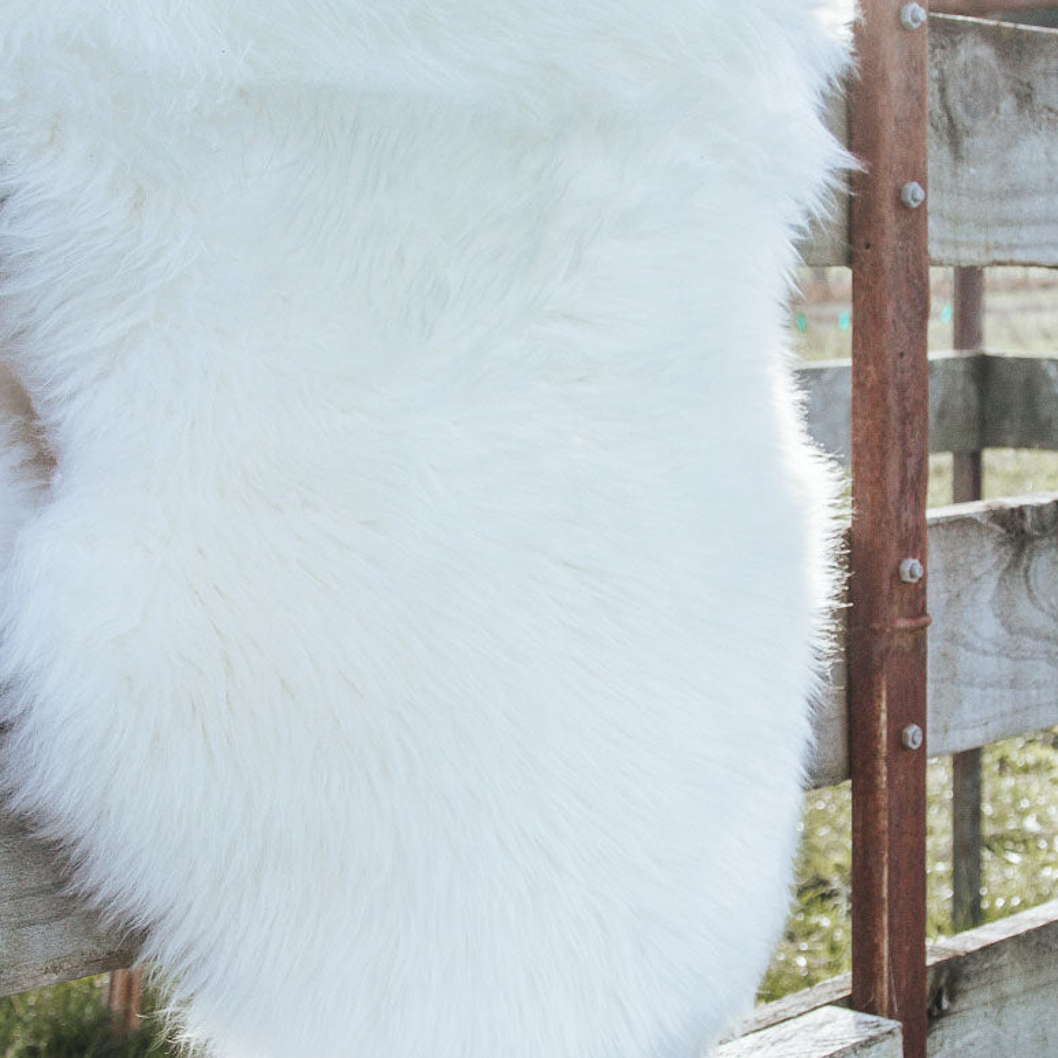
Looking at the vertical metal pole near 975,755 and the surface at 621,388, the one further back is the vertical metal pole near 975,755.
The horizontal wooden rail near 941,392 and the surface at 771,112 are 5.4 ft apart.
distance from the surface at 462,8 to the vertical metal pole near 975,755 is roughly 5.9 ft
